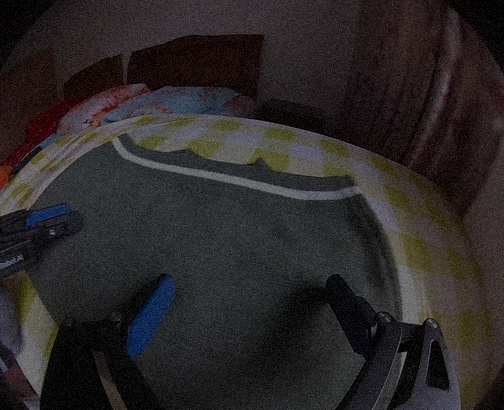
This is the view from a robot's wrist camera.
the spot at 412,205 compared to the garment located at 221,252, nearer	The garment located at 221,252.
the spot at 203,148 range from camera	29.8 cm.
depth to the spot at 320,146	33.7 cm.
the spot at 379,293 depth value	11.3 cm.
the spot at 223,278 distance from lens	12.4 cm.
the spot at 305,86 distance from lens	130.3 cm.
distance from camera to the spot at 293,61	117.1 cm.
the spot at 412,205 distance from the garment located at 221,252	32.9 cm.
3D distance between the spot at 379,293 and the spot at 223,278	11.6 cm.
